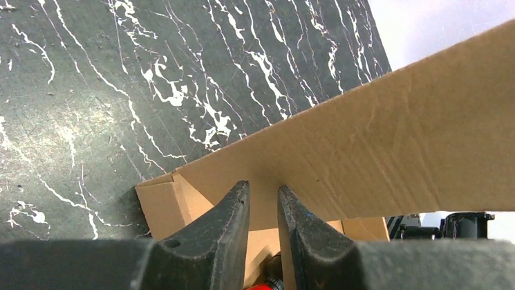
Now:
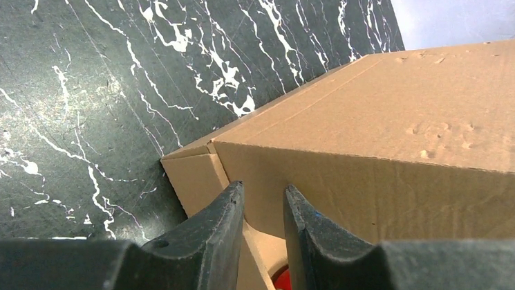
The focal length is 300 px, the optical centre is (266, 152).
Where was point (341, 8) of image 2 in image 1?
[332, 54]
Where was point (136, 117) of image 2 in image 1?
[134, 167]
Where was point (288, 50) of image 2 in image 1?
[279, 96]
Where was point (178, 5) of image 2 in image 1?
[175, 65]
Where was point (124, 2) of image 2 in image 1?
[127, 66]
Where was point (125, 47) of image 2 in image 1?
[127, 106]
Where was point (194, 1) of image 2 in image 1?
[191, 60]
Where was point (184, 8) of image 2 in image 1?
[181, 67]
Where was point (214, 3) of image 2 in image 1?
[209, 60]
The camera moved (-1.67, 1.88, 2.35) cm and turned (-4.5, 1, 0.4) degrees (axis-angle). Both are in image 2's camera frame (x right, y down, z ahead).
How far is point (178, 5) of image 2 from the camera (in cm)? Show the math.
In image 1: (175, 65)
Lens distortion: small
Corrected for the turn = (175, 65) rotated by (4.5, -1, -0.4) degrees = (166, 39)
Disparity in y = 39 - 5 = 34 px
Pixels from centre = 39 - 152 = -113 px
Depth = (focal length · move down - pixels from centre · move ahead) / disparity = (300 · 1.88 - (-113) · 2.35) / 34 = (564 - (-265.55)) / 34 = 829.55 / 34 = 24.4 cm
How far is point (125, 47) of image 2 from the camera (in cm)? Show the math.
In image 1: (127, 106)
Lens distortion: small
Corrected for the turn = (127, 106) rotated by (4.5, -1, -0.4) degrees = (118, 82)
Disparity in y = 82 - 47 = 35 px
Pixels from centre = 82 - 152 = -70 px
Depth = (focal length · move down - pixels from centre · move ahead) / disparity = (300 · 1.88 - (-70) · 2.35) / 35 = (564 - (-164.5)) / 35 = 728.5 / 35 = 20.8 cm
